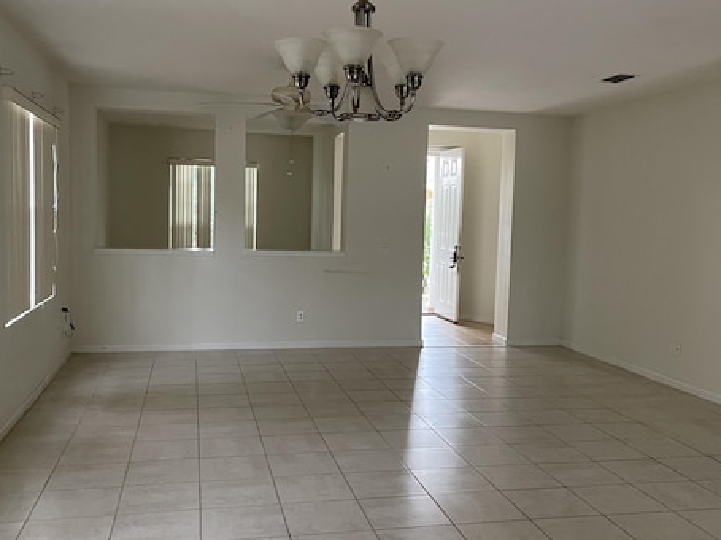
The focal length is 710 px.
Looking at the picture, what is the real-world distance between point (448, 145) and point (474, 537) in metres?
7.03

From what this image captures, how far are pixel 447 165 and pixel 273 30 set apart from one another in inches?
215

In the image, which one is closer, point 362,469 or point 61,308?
point 362,469

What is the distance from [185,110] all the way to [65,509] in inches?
172

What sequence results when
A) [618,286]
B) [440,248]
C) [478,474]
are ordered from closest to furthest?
[478,474]
[618,286]
[440,248]

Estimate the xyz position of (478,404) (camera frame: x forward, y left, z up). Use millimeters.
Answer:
(5185, -863, -978)

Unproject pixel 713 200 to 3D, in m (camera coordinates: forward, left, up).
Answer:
(5.43, -2.69, 0.53)

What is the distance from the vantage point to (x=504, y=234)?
7.61 meters

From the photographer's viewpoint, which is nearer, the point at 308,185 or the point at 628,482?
the point at 628,482

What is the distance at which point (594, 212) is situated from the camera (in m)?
7.09

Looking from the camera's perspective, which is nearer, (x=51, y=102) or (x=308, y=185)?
(x=51, y=102)

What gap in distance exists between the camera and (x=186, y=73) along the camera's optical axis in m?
5.71

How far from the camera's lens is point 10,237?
13.7ft

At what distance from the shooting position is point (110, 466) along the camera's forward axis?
373 centimetres

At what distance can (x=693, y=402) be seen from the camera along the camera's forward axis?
17.6ft

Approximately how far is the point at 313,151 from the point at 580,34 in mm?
5791

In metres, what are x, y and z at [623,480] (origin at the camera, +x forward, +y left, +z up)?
(3.70, -1.37, -1.09)

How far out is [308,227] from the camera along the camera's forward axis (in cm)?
972

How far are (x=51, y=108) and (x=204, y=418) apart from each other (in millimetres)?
2706

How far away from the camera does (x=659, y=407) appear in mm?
5202

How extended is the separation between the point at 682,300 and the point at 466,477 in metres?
3.04

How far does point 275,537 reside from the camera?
294 cm

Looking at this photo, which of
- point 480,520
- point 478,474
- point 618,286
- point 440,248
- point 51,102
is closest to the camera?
point 480,520
